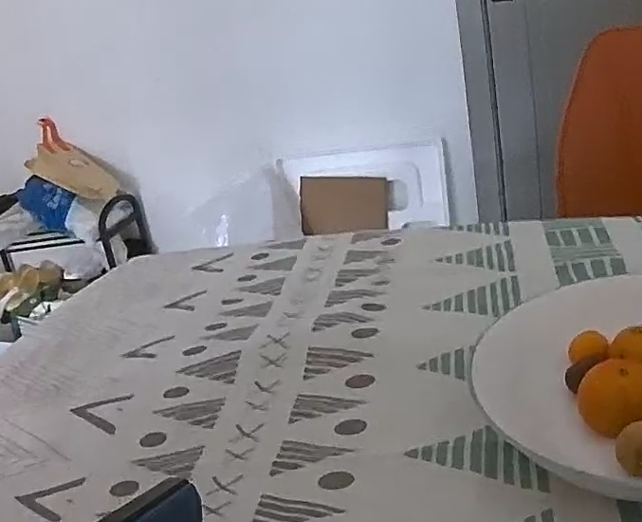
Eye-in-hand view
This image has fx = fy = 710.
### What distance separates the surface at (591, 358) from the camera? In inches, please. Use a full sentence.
The camera is separated from the surface at (591, 358) by 14.7 in.

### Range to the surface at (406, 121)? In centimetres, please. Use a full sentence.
The surface at (406, 121) appears at a camera distance of 186.2 cm.

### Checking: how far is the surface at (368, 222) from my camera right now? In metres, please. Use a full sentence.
Relative to the camera, the surface at (368, 222) sits at a depth of 1.926 m.

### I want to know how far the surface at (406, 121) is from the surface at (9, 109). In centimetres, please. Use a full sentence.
Taking depth into account, the surface at (406, 121) and the surface at (9, 109) are 130.3 cm apart.

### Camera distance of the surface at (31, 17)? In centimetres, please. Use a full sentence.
The range from the camera to the surface at (31, 17) is 202.0 cm.

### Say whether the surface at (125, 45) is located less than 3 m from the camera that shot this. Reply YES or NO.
YES

